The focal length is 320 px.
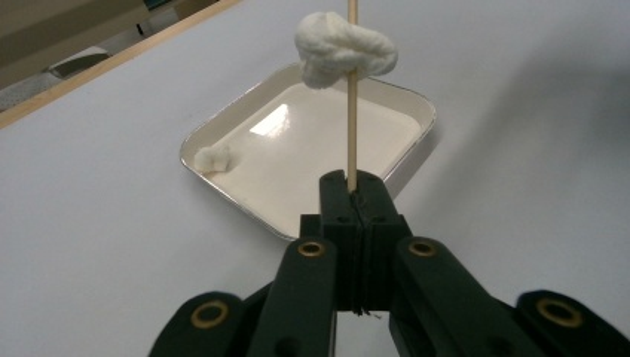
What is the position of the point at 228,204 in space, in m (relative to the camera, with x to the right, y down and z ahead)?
(-0.061, 0.018, 0.224)

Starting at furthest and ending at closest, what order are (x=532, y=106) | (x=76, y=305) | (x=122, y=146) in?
(x=122, y=146) > (x=532, y=106) > (x=76, y=305)

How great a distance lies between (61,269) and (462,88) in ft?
1.062

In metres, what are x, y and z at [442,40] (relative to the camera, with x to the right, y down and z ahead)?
(0.127, -0.138, 0.321)

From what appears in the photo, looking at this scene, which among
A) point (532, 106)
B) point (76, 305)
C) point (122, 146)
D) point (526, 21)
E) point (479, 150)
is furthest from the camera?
point (526, 21)

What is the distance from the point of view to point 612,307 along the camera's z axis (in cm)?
14.8

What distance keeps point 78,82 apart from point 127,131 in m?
0.184

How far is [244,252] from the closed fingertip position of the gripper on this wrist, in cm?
10.6

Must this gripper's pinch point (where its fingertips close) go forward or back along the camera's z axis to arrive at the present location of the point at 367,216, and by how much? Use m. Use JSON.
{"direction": "back", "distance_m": 0.032}

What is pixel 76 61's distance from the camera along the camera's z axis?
4.888 feet

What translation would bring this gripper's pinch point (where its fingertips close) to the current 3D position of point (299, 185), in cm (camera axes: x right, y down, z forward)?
(-2.1, -0.3, 11.0)

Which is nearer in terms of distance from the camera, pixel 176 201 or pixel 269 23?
pixel 176 201

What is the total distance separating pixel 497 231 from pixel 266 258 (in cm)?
13.3

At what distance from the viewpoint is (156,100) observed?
327 millimetres

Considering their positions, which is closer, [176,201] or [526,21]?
[176,201]

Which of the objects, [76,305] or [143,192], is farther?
[143,192]

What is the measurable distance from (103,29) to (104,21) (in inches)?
1.08

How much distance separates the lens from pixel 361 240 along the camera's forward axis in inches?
3.21

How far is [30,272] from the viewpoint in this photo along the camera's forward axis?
21.1 centimetres

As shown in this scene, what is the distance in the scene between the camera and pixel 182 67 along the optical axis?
14.37 inches

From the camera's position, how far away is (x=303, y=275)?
64 mm

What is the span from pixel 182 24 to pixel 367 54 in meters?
0.446

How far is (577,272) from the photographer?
160mm

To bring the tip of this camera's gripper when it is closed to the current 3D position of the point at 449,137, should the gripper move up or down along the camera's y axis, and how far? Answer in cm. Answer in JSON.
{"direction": "up", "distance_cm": 3.7}

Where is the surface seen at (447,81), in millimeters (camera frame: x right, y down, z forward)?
(114, -84, 277)

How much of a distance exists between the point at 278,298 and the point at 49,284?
0.221m

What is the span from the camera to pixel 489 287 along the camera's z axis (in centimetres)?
16.2
